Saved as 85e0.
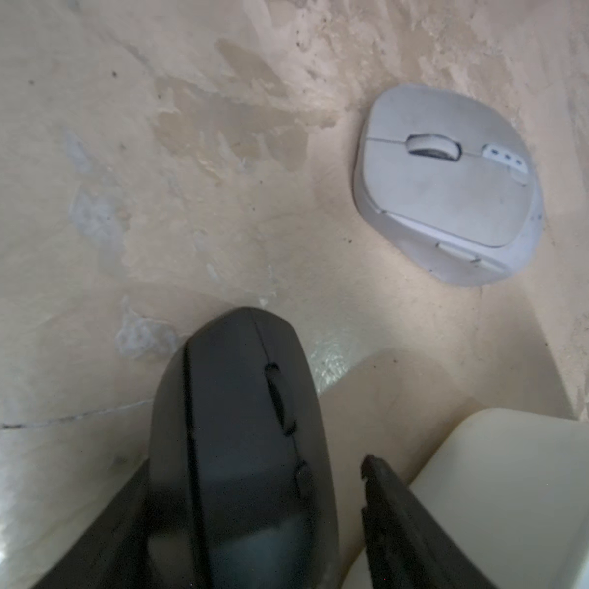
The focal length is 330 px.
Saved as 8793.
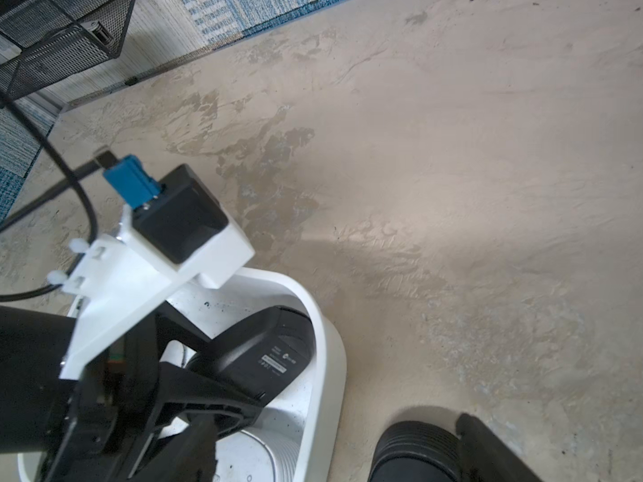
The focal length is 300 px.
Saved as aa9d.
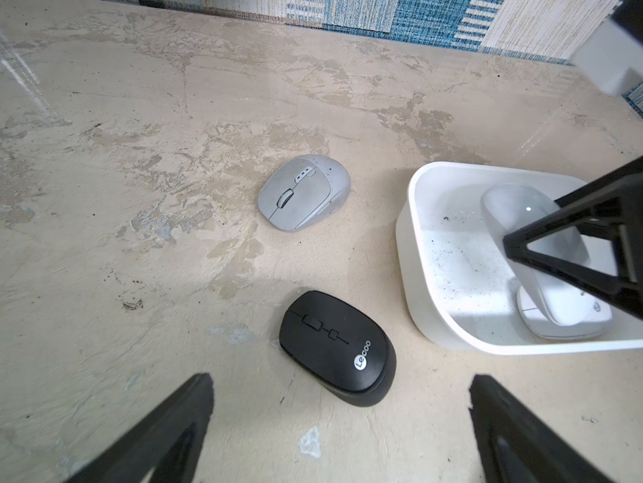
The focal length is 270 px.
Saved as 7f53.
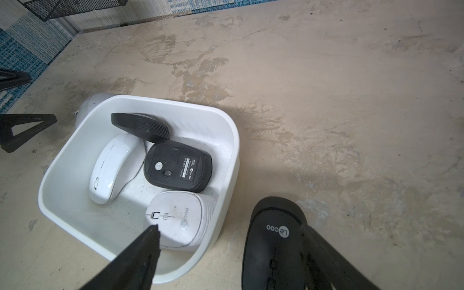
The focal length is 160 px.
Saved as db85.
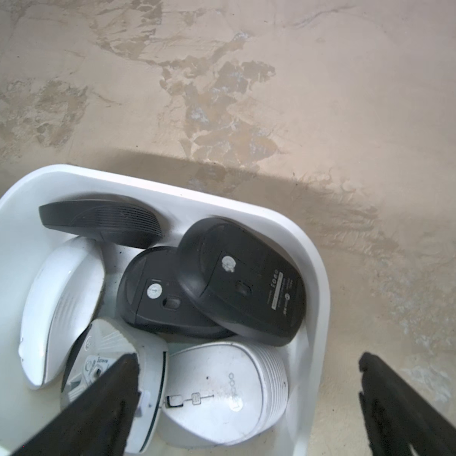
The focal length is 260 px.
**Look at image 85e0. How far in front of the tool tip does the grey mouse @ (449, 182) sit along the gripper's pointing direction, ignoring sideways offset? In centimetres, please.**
About 6.4 centimetres, forward only.

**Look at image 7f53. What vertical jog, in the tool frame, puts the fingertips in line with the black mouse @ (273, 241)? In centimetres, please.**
Shift 5.7 centimetres down to line up.

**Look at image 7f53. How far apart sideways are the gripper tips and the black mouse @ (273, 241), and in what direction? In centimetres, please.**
4.1 centimetres right, more or less.

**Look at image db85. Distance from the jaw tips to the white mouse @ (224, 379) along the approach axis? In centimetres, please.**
It's 4.5 centimetres.

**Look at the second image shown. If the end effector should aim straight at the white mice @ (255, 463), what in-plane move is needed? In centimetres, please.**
You'd go 5.0 centimetres left and 9.8 centimetres down.

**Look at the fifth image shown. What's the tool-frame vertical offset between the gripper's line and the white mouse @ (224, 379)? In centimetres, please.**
Nudge it 7.1 centimetres down.

